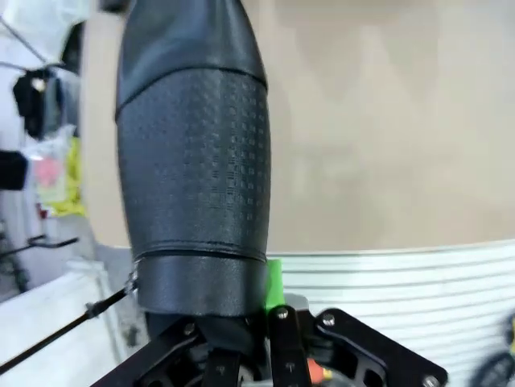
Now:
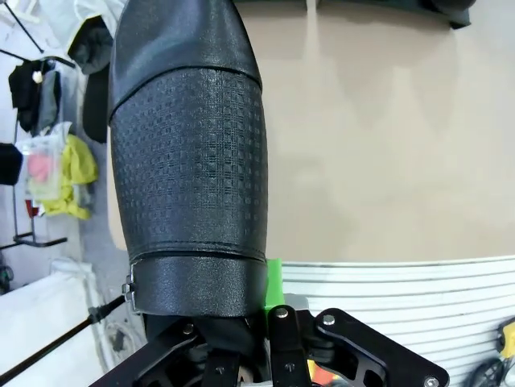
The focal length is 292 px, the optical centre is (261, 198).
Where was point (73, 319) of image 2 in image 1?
hidden
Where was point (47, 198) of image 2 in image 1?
[55, 200]
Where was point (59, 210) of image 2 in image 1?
[67, 211]
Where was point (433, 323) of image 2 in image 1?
[436, 316]
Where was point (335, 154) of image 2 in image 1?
[304, 135]
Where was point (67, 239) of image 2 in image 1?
[78, 238]
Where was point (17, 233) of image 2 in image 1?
[30, 236]
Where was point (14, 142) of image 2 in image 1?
[20, 148]
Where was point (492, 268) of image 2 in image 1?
[501, 255]
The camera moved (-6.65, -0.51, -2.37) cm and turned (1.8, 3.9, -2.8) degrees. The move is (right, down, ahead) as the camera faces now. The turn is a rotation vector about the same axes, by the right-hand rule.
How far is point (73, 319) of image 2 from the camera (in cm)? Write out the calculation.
Match in image 1: hidden, so can't triangulate
Depth ≈ 125.4 cm
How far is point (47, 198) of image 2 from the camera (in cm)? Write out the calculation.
Match in image 1: (55, 200)
Lens distortion: too large to triangulate
Depth ≈ 122.6 cm
